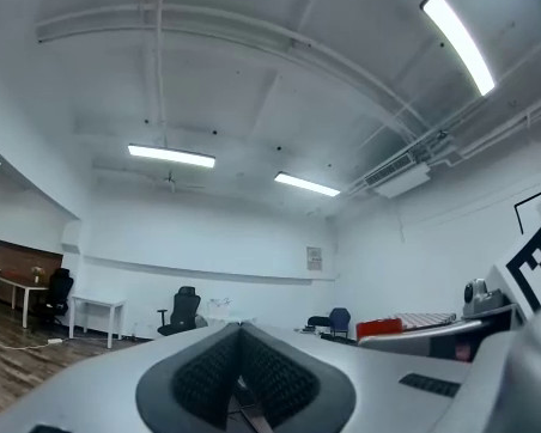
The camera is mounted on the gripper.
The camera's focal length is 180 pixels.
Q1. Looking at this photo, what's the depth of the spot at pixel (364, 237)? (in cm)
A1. Somewhere near 425.6cm.

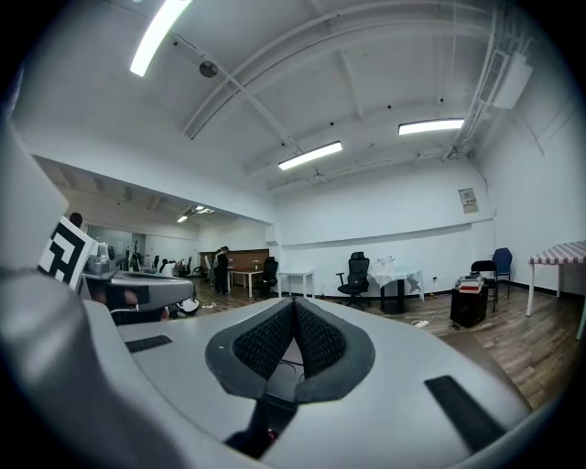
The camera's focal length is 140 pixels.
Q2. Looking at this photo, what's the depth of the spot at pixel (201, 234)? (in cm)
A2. Somewhere near 686.7cm.

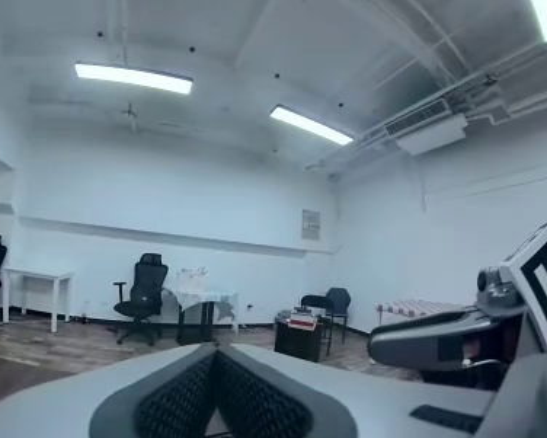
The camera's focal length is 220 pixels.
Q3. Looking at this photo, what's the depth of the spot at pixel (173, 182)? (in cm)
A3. Somewhere near 335.2cm.

